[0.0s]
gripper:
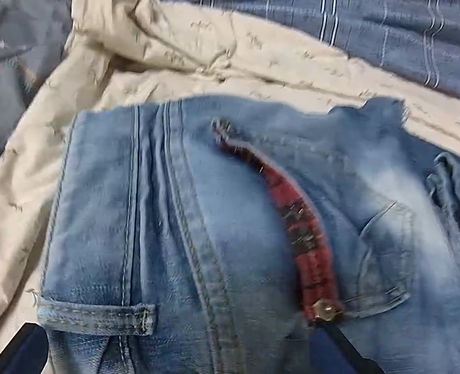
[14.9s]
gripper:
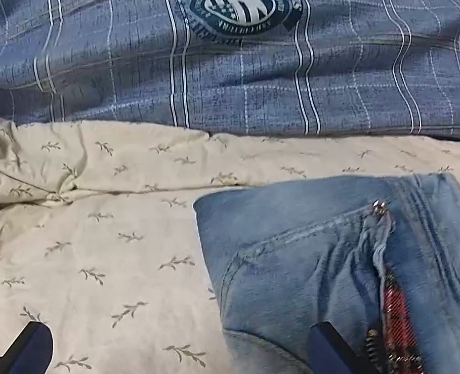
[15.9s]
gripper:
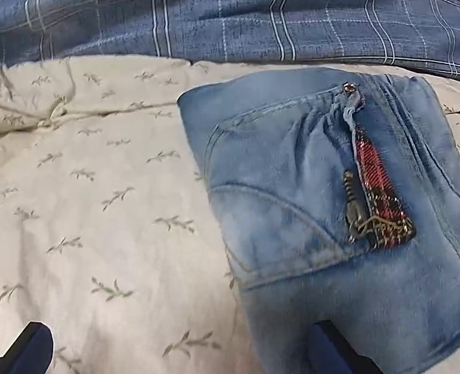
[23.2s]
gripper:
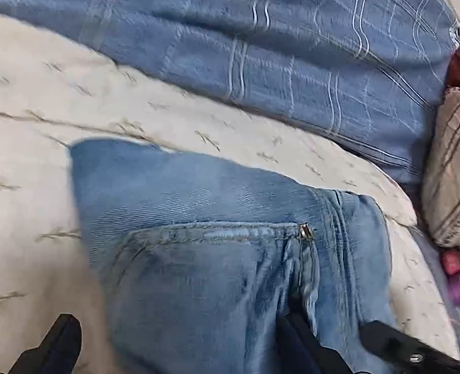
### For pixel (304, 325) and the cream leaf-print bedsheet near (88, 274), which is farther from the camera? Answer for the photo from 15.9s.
The cream leaf-print bedsheet near (88, 274)

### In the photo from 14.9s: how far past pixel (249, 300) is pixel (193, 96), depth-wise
Approx. 20.5 cm

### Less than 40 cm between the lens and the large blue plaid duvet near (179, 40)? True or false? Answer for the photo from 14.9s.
True

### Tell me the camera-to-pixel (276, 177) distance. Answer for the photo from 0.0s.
Approx. 15.3 cm

